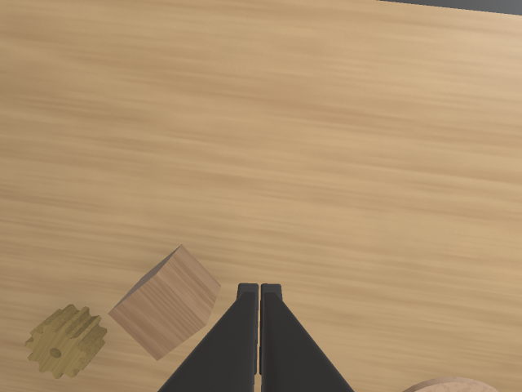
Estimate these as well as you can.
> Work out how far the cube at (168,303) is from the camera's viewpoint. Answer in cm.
~13.7 centimetres
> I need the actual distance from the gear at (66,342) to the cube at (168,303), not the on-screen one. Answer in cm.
~8.6 centimetres
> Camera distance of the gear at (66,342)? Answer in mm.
~166 millimetres
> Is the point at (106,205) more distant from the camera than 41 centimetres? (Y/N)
N
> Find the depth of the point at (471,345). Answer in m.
~0.173 metres
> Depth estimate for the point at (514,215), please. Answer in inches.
~6.0 inches
